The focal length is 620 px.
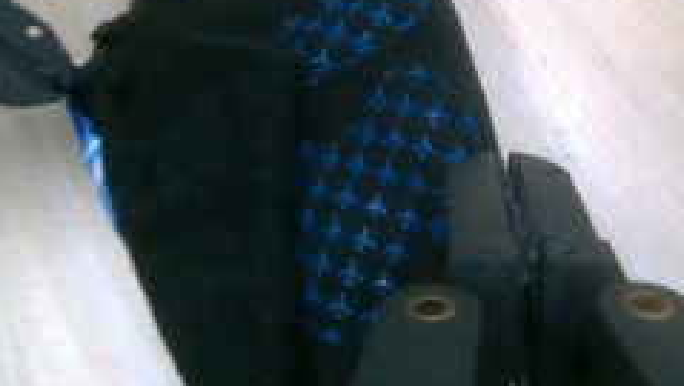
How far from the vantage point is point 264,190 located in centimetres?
12.5

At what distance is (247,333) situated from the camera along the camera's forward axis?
117 millimetres

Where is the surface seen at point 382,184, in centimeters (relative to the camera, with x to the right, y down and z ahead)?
(0.8, -0.2, 11.9)

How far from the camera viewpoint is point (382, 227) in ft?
0.366

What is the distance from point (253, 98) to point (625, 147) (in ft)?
0.265

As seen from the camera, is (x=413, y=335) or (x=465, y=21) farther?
(x=465, y=21)

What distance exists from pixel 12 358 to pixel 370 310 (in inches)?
3.58

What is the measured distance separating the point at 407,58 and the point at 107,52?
0.223ft

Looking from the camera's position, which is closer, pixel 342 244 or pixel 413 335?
pixel 413 335

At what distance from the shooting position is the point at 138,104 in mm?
138

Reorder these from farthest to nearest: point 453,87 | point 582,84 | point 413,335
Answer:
point 582,84, point 453,87, point 413,335

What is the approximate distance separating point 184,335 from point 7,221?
0.064 meters

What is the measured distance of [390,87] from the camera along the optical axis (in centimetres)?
12.1

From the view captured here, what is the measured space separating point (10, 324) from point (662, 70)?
158mm

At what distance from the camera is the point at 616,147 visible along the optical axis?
5.15 inches

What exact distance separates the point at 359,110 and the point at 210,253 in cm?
4.0

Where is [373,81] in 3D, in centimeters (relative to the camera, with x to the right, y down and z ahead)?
(0.7, -2.2, 12.3)

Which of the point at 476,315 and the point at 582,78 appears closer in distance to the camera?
the point at 476,315

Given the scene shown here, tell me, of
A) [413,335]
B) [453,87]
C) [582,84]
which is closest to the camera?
[413,335]

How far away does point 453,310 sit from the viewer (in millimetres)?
68

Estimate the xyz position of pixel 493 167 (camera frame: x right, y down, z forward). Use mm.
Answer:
(23, -4, 93)

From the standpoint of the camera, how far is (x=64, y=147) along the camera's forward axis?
163mm

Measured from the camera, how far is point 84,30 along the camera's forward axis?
173mm
